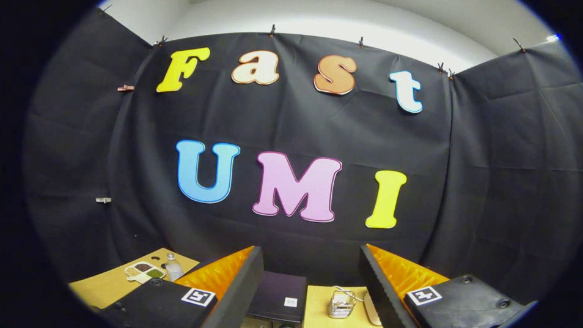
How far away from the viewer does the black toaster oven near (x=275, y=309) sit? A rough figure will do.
13 in
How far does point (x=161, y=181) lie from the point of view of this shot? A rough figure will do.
34 in
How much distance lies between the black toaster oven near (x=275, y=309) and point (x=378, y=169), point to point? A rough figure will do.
29 in
